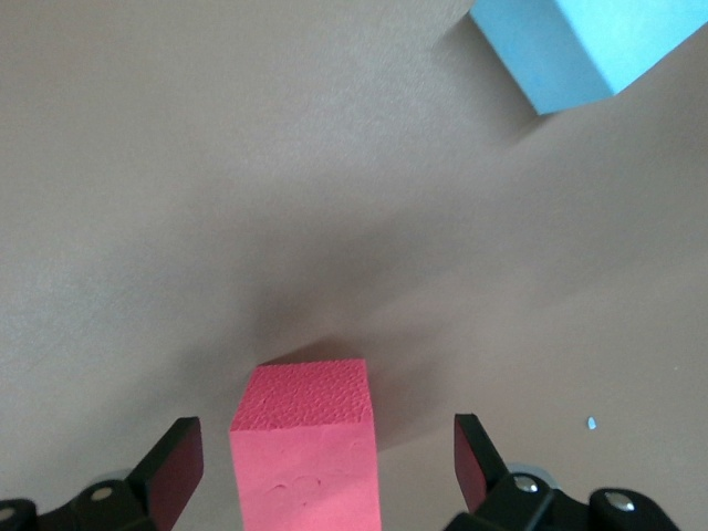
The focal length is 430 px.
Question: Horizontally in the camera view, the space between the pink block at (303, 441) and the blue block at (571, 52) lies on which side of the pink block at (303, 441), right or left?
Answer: right

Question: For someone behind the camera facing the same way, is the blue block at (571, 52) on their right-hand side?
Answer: yes

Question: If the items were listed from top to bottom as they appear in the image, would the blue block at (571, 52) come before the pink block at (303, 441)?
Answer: yes

